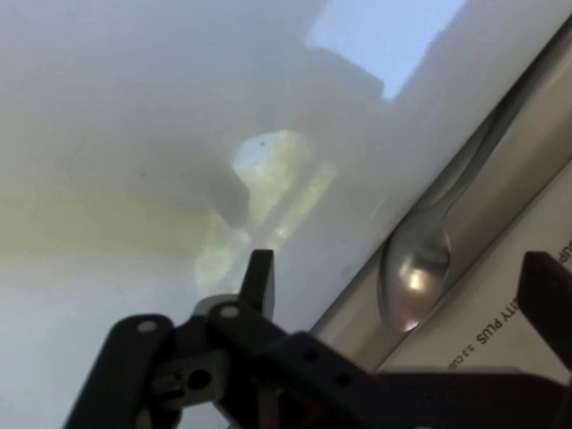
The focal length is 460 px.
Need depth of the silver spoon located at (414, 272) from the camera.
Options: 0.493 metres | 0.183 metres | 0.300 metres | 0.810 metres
0.183 metres
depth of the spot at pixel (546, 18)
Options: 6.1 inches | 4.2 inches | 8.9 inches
6.1 inches
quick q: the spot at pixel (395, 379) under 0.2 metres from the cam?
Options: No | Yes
Yes
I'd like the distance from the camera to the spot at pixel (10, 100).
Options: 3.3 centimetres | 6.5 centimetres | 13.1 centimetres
13.1 centimetres
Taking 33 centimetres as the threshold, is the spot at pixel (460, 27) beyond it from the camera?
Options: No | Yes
No
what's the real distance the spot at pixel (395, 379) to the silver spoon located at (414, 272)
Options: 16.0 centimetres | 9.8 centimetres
9.8 centimetres
